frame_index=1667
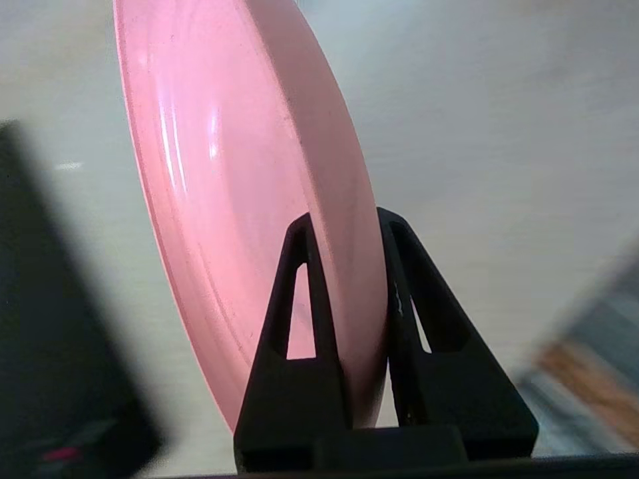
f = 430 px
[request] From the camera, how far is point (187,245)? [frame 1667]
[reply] 24.1 centimeters
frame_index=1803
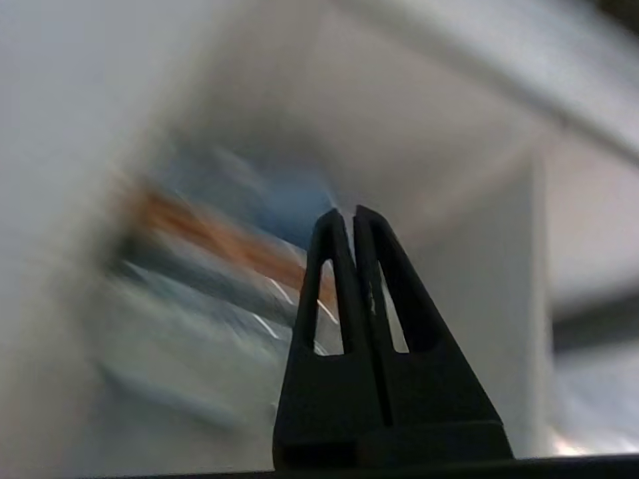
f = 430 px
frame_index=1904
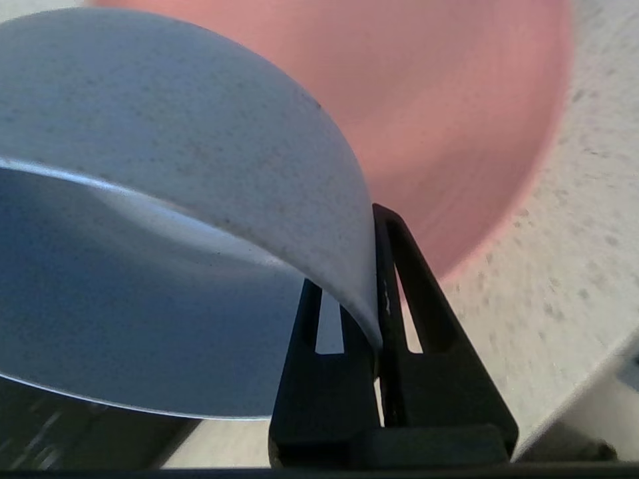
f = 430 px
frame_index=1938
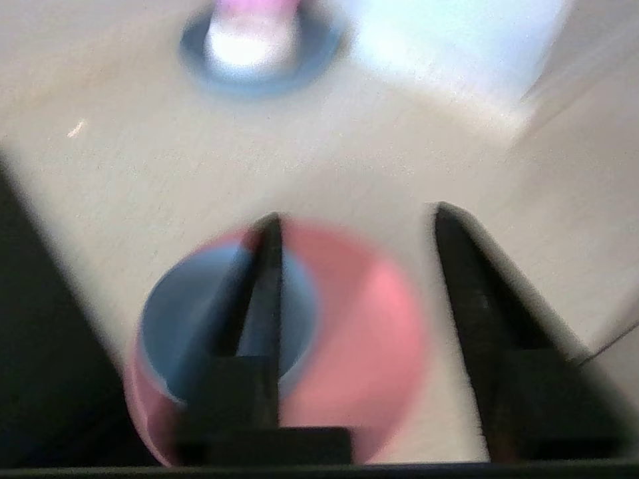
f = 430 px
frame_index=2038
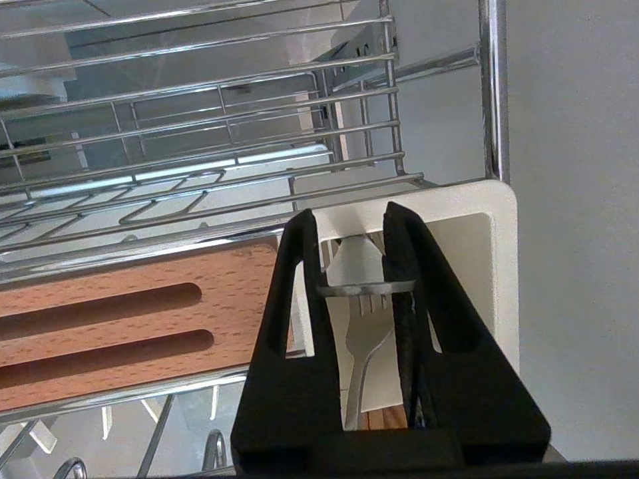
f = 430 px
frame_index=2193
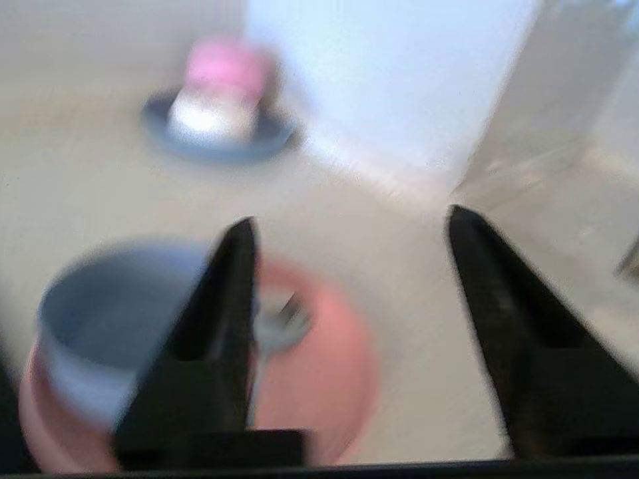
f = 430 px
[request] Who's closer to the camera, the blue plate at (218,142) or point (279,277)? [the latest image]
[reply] point (279,277)
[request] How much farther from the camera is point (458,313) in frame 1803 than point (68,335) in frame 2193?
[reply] 27.6 centimeters
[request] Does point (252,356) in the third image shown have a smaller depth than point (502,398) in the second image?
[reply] yep
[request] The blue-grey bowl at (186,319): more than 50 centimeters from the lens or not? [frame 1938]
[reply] nope
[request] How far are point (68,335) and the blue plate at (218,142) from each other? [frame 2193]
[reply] 34.5 centimeters
